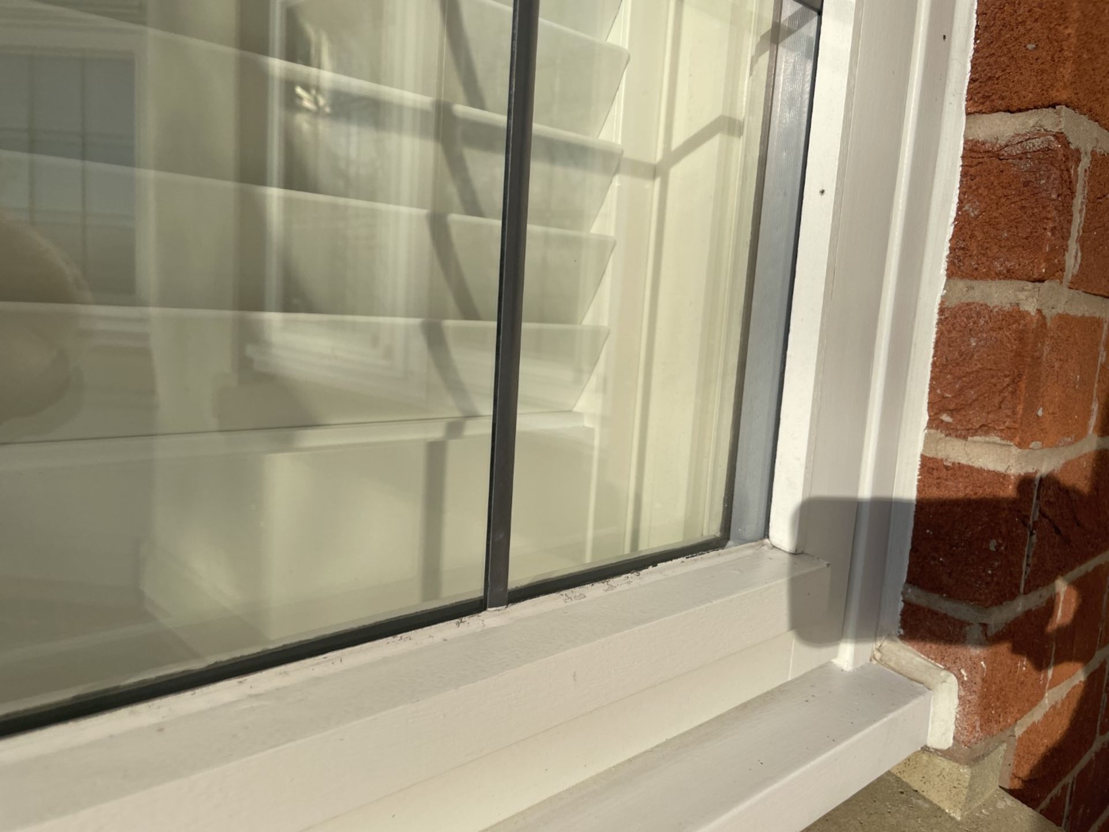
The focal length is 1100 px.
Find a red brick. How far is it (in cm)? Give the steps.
Position in the image: (1015, 374)
Edges: (933, 372), (1097, 376)
Span in pixels = √((1097 − 933)² + (376 − 372)²) = 164 px
Physical span ≈ 8.2 cm
Depth = focal length × physical span ÷ span in pixels = 1100 × 8.2 ÷ 164 = 55.0 cm
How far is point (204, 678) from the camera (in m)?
0.40
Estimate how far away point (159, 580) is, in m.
0.43
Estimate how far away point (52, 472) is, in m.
0.43
